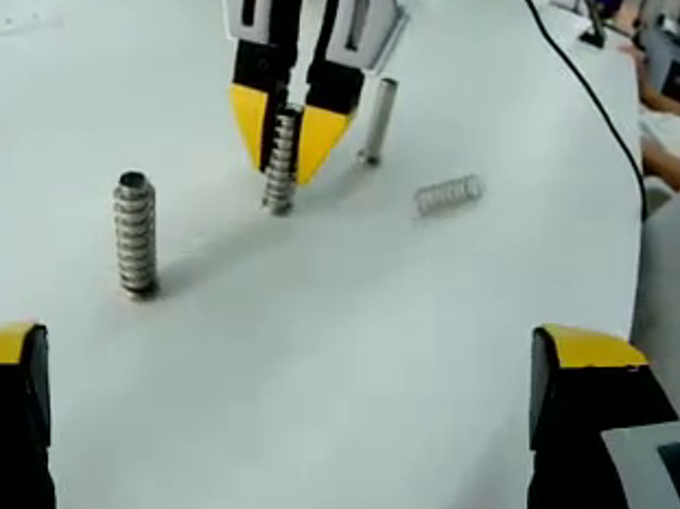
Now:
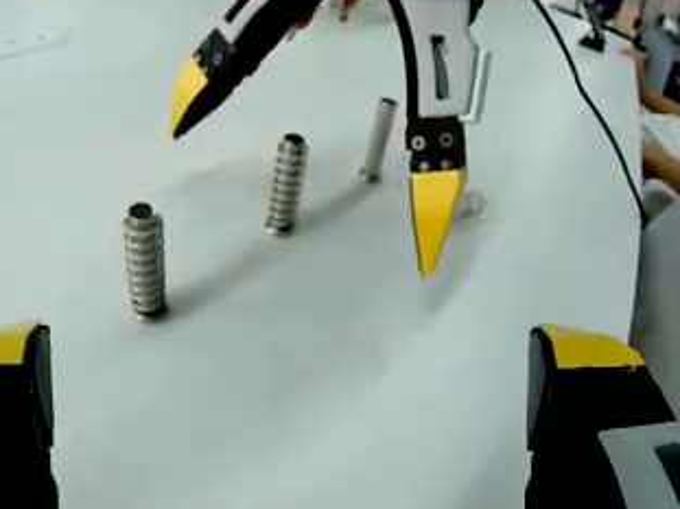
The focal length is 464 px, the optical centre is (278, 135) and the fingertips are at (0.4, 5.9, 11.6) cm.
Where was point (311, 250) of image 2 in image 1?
[307, 231]
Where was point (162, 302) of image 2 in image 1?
[153, 279]
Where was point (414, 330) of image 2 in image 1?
[410, 319]
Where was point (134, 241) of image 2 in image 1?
[125, 212]
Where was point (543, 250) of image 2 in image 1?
[543, 237]
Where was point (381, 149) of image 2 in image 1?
[381, 131]
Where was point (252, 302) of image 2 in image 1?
[246, 283]
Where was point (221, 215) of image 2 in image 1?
[217, 193]
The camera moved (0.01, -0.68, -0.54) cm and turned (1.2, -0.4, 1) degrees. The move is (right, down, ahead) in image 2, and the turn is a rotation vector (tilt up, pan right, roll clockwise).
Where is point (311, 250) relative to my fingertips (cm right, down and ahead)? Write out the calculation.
Same point in image 1: (307, 231)
Lens distortion: small
With the camera's turn undone = (307, 231) rotated by (-1.2, 0.4, -1) degrees = (312, 241)
Shift in y = 241 − 250 = -9 px, too small to triangulate
Estimated depth ≈ 24.2 cm
Right of the camera = (x − centre x) × depth ÷ focal length = (311 − 278) × 24.2 ÷ 464 = 1.7 cm
Down from the camera = (y − centre y) × depth ÷ focal length = (250 − 135) × 24.2 ÷ 464 = 6.0 cm
Offset = (right, down, depth) − fingertips = (1.7, 6.0, 24.2) − (0.4, 5.9, 11.6) = (1.3, 0.1, 12.6) cm
Is that point where the fingertips would close? no
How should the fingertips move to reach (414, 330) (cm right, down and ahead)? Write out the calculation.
Same point in image 1: (410, 319)
Lens distortion: too large to triangulate
Estimated depth ≈ 19.8 cm
Right of the camera ≈ 6.4 cm
Down from the camera ≈ 9.2 cm
Offset = (right, down, depth) − fingertips = (6.4, 9.2, 19.8) − (0.4, 5.9, 11.6) = (6.0, 3.3, 8.2) cm
Is that point where the fingertips would close? no
